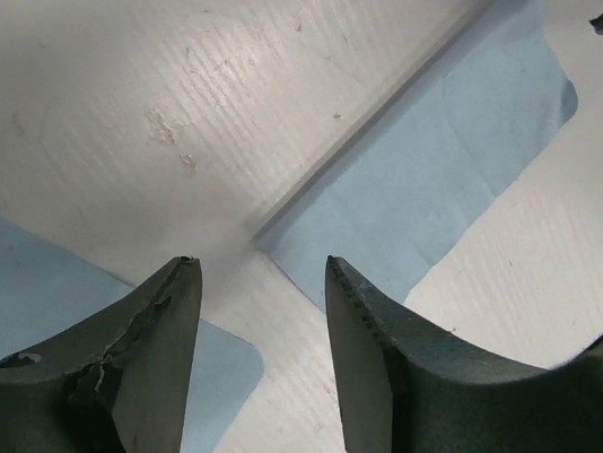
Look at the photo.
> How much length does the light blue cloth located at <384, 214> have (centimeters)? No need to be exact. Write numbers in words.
fourteen centimetres
